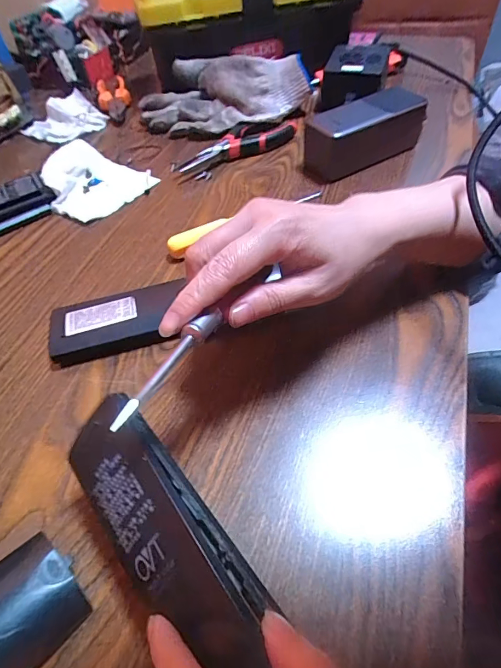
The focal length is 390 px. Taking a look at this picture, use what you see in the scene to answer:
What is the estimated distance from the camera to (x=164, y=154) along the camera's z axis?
48.8 centimetres

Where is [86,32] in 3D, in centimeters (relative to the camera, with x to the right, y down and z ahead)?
(-26.2, -48.2, 61.9)

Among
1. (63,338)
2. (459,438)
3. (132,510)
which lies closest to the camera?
(132,510)

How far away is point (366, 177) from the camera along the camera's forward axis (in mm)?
420

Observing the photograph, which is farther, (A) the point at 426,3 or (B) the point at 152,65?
(A) the point at 426,3

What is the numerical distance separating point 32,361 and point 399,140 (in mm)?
425

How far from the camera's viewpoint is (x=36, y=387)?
0.279m

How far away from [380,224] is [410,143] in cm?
27.7

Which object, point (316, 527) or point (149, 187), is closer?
point (316, 527)

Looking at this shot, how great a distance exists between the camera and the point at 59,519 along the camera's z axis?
221 millimetres

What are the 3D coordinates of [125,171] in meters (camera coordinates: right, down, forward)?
(-0.148, -0.193, 0.458)

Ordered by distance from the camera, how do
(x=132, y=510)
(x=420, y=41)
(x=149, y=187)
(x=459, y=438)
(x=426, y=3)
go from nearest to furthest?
1. (x=132, y=510)
2. (x=459, y=438)
3. (x=149, y=187)
4. (x=420, y=41)
5. (x=426, y=3)

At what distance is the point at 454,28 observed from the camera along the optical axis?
0.914 metres

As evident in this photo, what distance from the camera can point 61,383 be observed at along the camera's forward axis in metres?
0.281

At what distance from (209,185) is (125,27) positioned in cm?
39.3

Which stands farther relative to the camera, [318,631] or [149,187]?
[149,187]

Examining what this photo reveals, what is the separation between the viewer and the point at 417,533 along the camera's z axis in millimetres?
204

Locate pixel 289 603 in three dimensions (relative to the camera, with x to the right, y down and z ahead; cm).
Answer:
(1.9, 13.3, 19.1)

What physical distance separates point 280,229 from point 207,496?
6.12 inches

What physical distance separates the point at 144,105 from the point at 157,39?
0.254 feet

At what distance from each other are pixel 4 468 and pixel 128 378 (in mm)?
92

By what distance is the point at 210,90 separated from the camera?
1.651 ft

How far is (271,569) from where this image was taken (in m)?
0.200
